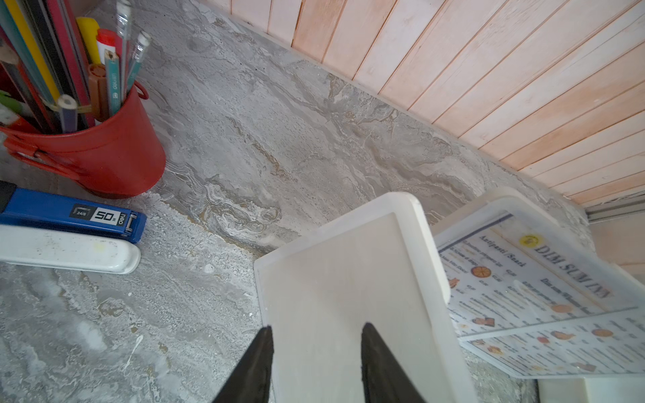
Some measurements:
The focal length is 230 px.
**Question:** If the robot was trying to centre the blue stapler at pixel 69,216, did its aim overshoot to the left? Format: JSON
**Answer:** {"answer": "no"}

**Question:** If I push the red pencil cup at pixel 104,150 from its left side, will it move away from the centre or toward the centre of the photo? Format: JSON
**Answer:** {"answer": "toward the centre"}

